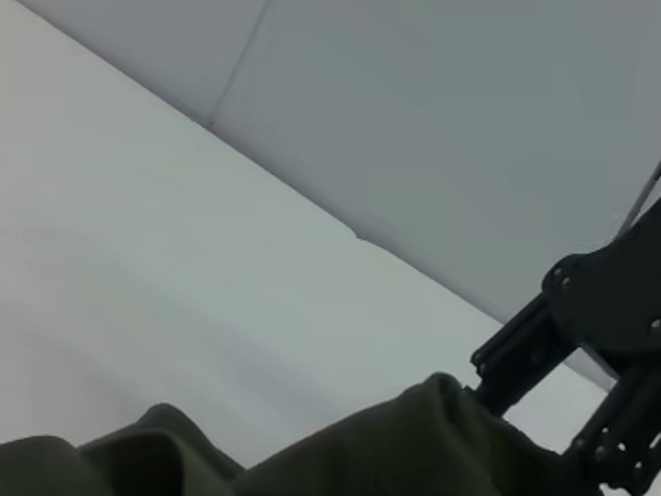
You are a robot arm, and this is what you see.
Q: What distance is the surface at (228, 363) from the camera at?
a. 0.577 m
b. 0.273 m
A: a
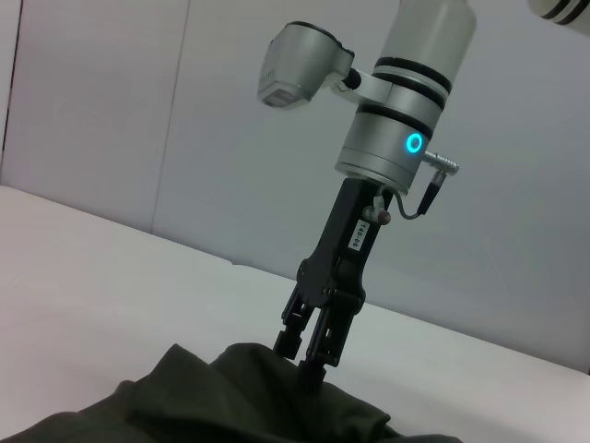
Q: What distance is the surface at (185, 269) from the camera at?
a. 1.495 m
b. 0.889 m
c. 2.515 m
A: b
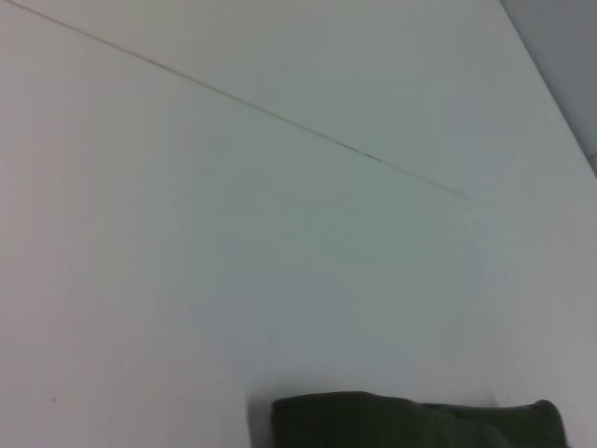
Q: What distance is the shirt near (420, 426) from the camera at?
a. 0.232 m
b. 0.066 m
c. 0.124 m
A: a
